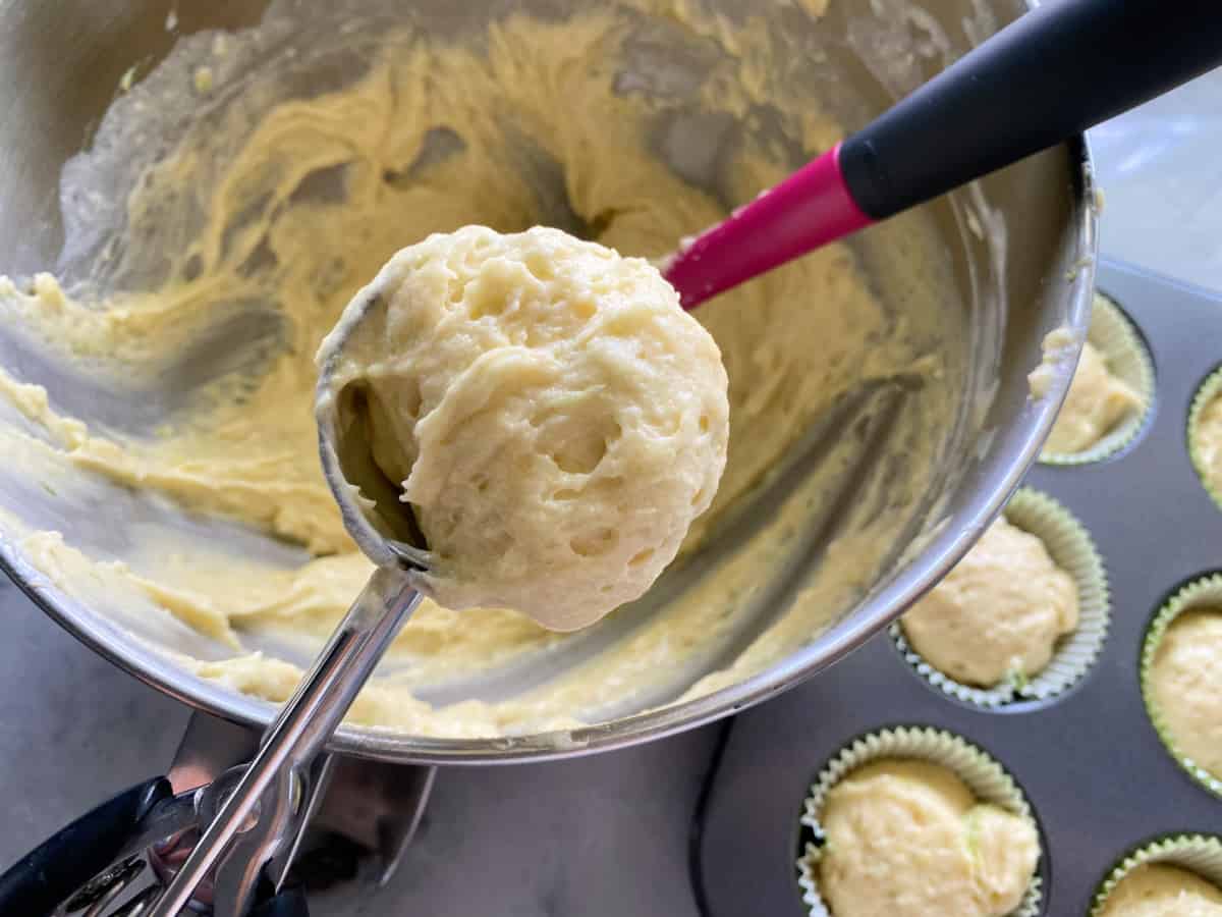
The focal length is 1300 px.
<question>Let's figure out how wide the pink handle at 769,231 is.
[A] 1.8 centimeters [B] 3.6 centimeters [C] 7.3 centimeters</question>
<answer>[A]</answer>
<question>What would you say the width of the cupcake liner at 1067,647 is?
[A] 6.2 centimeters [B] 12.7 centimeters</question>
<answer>[A]</answer>
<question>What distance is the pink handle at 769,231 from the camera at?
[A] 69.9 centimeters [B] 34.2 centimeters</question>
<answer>[B]</answer>
